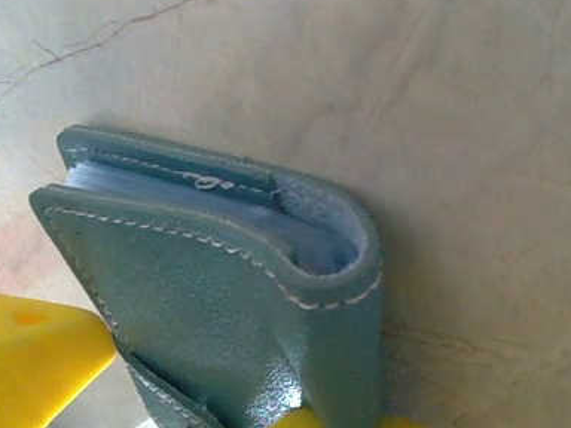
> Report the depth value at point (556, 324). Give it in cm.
That's 6.5 centimeters.
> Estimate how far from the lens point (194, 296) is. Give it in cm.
Close to 9.5 centimeters.
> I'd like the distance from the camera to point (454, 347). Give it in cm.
It's roughly 7.9 centimeters from the lens.
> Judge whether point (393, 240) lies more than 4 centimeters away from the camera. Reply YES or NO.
YES.
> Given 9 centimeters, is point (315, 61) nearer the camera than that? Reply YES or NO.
YES.
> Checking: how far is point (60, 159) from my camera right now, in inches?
5.5 inches or so.
